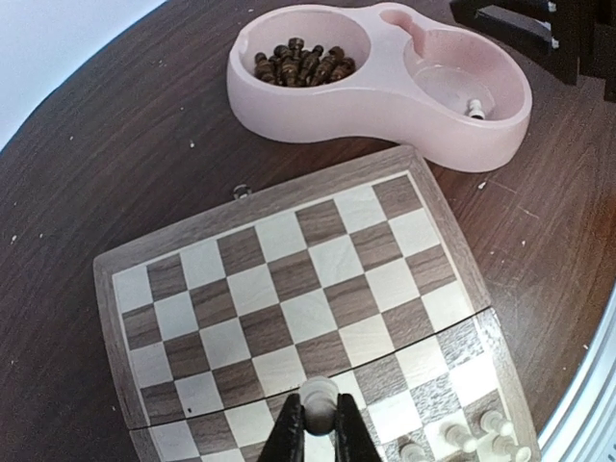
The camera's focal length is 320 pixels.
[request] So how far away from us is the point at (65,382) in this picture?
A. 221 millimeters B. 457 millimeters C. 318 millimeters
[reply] A
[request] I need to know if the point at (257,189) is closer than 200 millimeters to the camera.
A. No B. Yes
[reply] A
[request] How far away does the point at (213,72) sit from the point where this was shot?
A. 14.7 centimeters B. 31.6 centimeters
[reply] B
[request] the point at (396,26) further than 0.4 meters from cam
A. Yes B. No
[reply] B
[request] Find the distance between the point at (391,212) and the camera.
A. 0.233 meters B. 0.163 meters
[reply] A
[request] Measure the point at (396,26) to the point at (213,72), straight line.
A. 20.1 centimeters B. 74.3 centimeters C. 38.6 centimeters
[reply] A
